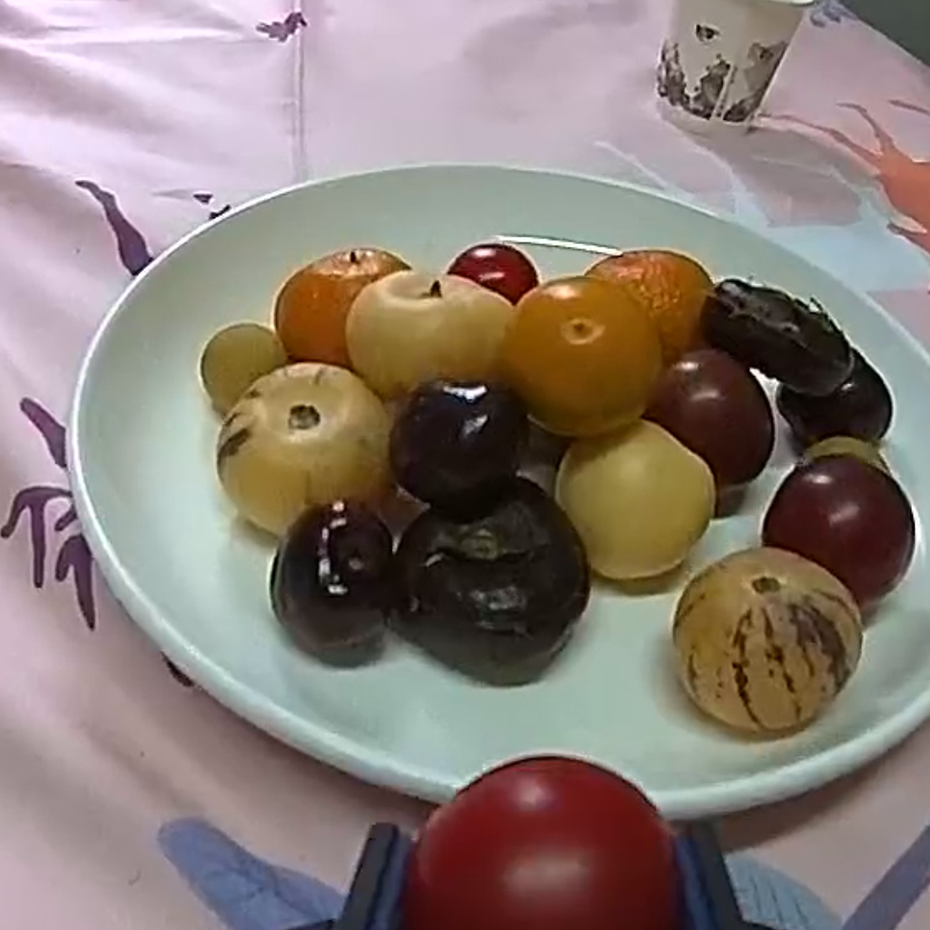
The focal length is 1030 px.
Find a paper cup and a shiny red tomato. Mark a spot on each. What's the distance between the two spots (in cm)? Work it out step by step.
Paper cup: at (735, 15), depth: about 42.5 cm
Shiny red tomato: at (540, 882), depth: about 10.3 cm
Gap in the image plane: about 31.5 cm
Depth gap = 42.5 - 10.3 = 32.2 cm
Total distance = sqrt(gap in the image plane^2 + depth gap^2) = sqrt(31.5^2 + 32.2^2) = 45.0 cm
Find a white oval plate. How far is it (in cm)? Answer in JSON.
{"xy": [411, 723], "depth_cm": 22.3}
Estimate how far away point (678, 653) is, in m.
0.227
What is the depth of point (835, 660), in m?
0.212
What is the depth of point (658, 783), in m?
0.215
